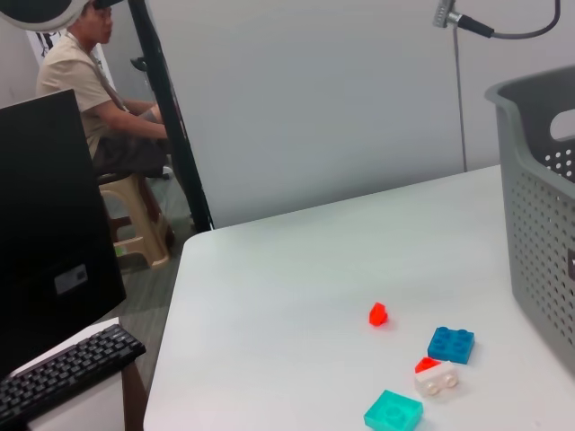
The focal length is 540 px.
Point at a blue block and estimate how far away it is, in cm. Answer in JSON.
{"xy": [450, 345], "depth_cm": 45.1}
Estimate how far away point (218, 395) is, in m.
0.471
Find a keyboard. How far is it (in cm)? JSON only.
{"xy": [55, 381], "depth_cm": 83.1}
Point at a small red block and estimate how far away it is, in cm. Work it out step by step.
Location: (378, 314)
Edges: (378, 303), (378, 325)
Apparent span = 325 - 303 = 22 px
Physical span ≈ 2.1 cm
Depth = focal length * physical span / apparent span = 540 * 2.1 / 22 = 51.5 cm
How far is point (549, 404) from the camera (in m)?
0.386
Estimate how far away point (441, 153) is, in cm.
80.3
